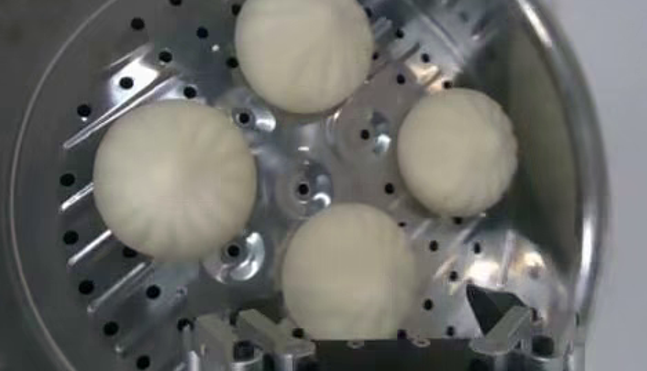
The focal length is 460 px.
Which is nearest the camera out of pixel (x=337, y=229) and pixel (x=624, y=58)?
pixel (x=337, y=229)
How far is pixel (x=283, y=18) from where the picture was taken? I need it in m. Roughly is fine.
0.23
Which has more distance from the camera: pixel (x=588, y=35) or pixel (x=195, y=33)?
pixel (x=588, y=35)
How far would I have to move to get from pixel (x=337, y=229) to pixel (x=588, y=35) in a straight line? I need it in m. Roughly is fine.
0.42
